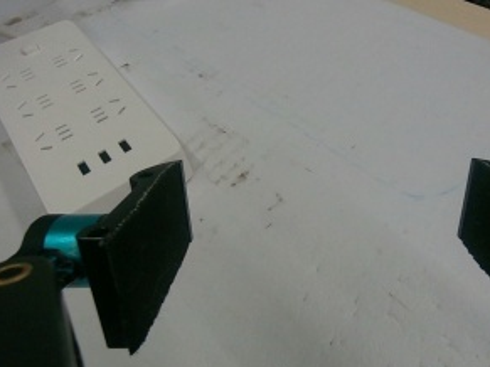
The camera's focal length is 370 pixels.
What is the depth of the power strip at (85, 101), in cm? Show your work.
Real span ≈ 8.5 cm
Edges: (12, 140), (126, 81)
Span in pixels = sqrt((126 - 12)^2 + (140 - 81)^2) = 128 px
Distance = focal length * real span / span in pixels = 370 * 8.5 / 128 = 24.6 cm
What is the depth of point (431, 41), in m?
0.337
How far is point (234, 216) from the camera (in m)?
0.237
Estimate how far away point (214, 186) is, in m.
0.252
